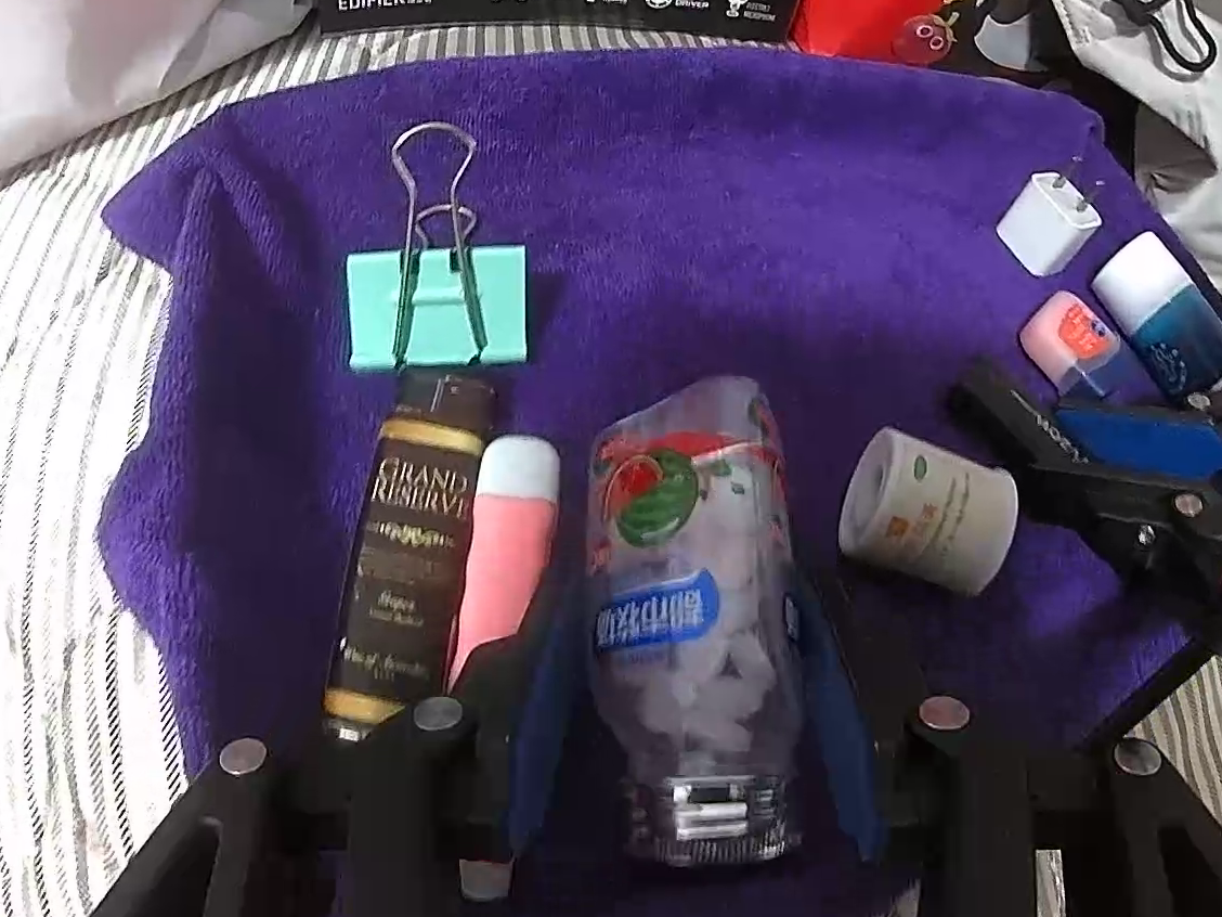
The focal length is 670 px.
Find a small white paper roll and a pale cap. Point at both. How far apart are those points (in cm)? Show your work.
Small white paper roll: pixel (928, 512), depth ≈ 12.5 cm
Pale cap: pixel (518, 467), depth ≈ 12.6 cm
Offset across the image ≈ 8.1 cm
Depth offset = 12.6 - 12.5 = 0.1 cm
Straight-line distance = √(offset across the image² + depth offset²) = √(8.1² + 0.1²) = 8.1 cm
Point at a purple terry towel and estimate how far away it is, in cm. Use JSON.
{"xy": [701, 208], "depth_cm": 19.1}
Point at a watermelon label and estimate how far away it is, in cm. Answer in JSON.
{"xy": [690, 588], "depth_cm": 9.9}
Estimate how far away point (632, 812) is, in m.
0.087
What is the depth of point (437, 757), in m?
0.068
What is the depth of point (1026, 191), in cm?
21.0
